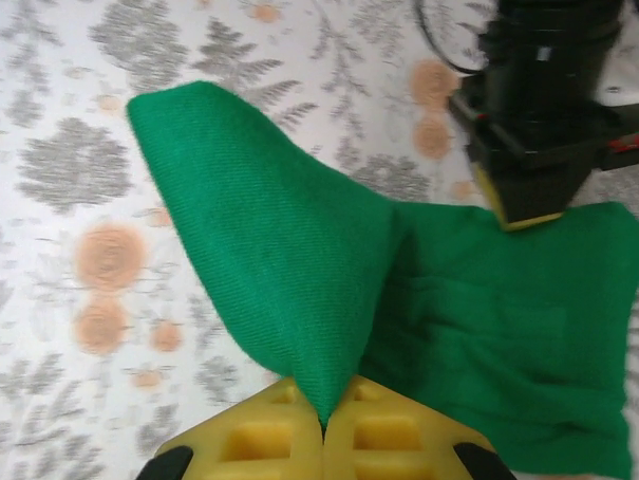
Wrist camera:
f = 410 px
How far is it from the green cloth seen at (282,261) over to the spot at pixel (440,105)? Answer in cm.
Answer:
Somewhere around 25.8 cm.
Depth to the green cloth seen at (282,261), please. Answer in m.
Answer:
Roughly 0.087 m.
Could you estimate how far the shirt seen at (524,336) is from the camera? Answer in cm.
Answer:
Approximately 27.5 cm.
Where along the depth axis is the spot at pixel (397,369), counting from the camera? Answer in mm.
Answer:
258 mm.
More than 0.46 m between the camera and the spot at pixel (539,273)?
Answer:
nope
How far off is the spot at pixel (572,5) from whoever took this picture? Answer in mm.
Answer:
Close to 178 mm.
